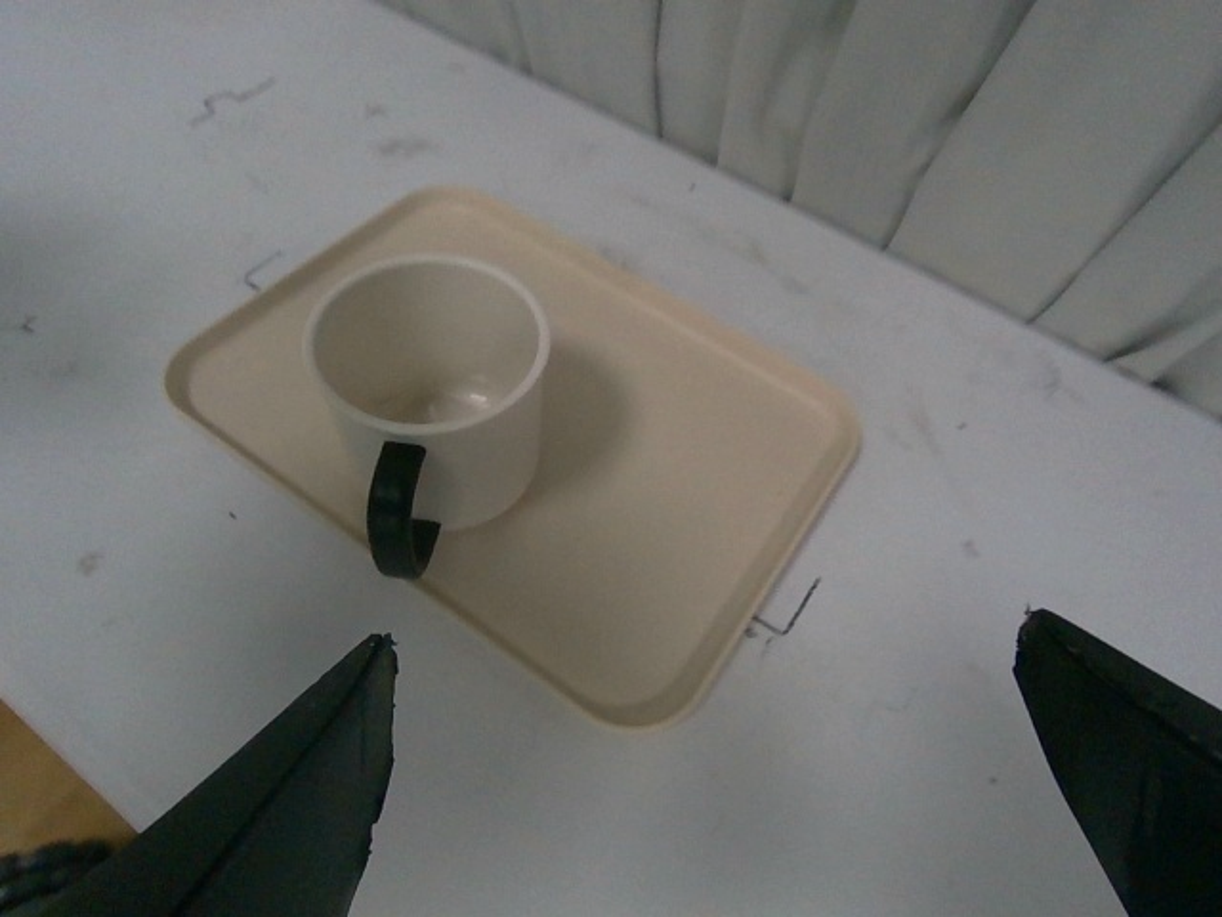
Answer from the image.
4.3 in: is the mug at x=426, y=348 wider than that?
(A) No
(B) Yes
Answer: (A) No
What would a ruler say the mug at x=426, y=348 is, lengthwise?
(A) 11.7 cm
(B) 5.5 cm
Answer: (A) 11.7 cm
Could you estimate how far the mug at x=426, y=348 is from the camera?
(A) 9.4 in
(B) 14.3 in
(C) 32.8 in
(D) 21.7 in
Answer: (B) 14.3 in
